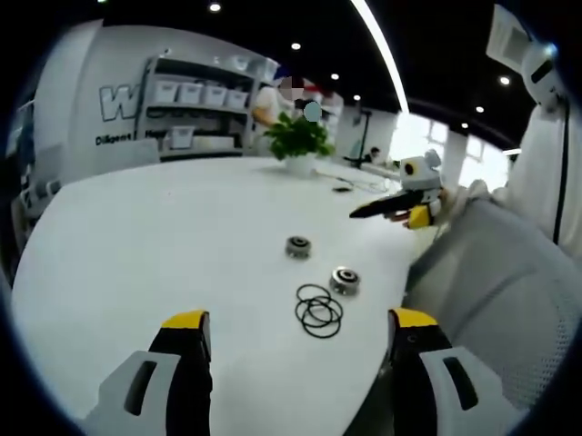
Where along the depth axis is the white bench located at (164, 227), counting from the camera?
[1] 16.3 cm
[2] 30.5 cm
=> 2
which is nearer, pixel (141, 200) or pixel (325, 295)
[1] pixel (141, 200)
[2] pixel (325, 295)
=> 2
Along the viewing direction, how far away is pixel (327, 194)?
[1] 70.0 cm
[2] 123.1 cm
=> 1
I'm wondering how far the white bench located at (164, 227) is from pixel (436, 123).
[1] 303.0 cm
[2] 1066.7 cm
[3] 568.5 cm
[4] 2001.2 cm
=> 3
